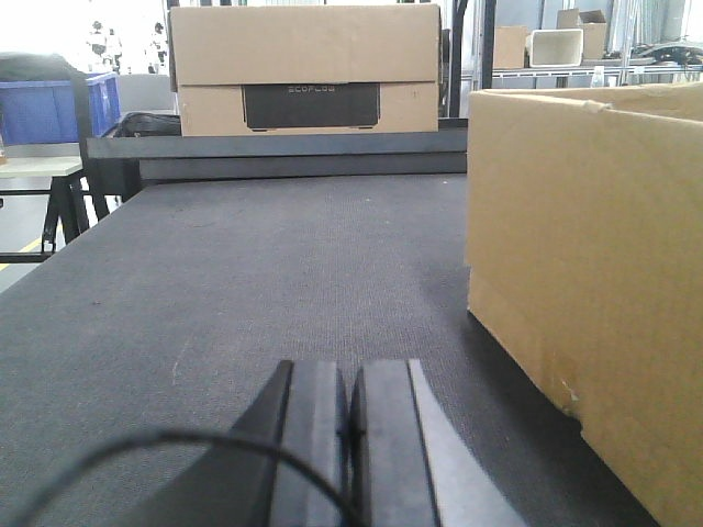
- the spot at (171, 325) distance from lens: 0.49 meters.
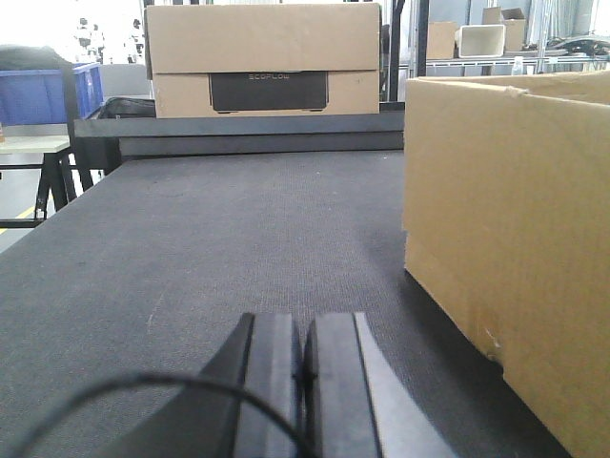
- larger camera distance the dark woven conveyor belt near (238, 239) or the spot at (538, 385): The dark woven conveyor belt near (238, 239).
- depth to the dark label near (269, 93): 1.04 meters.
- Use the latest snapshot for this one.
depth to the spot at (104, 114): 1.53 meters.
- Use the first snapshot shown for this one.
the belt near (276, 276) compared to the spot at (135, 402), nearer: The spot at (135, 402).
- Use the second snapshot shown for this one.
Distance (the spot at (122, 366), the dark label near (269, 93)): 0.78 meters.
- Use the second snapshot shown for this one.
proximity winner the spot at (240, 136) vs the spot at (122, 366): The spot at (122, 366).
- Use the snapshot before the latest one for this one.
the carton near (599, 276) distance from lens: 0.29 meters.
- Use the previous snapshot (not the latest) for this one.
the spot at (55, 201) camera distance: 1.50 meters.
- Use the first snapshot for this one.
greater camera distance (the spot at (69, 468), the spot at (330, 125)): The spot at (330, 125).
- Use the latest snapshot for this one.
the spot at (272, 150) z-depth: 1.06 meters.
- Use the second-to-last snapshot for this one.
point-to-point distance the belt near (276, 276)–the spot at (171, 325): 0.14 meters.
